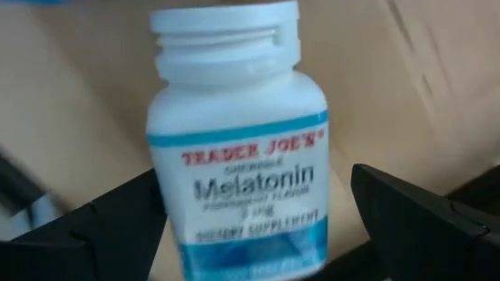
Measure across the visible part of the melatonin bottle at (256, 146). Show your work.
True size ≈ 4.7 cm
Opposite edges: (150, 154), (329, 141)
Size in the image = √((329 − 150)² + (154 − 141)²) = 179 px
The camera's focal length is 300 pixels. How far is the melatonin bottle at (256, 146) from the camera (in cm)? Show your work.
Distance = focal length × true size ÷ size in the image = 300 × 4.7 ÷ 179 = 7.9 cm
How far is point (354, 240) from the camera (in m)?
0.143
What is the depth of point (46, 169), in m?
0.111
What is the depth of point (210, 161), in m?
0.075
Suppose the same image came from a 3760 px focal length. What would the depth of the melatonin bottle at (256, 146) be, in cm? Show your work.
Distance = focal length × true size ÷ size in the image = 3760 × 4.7 ÷ 179 = 98.7 cm
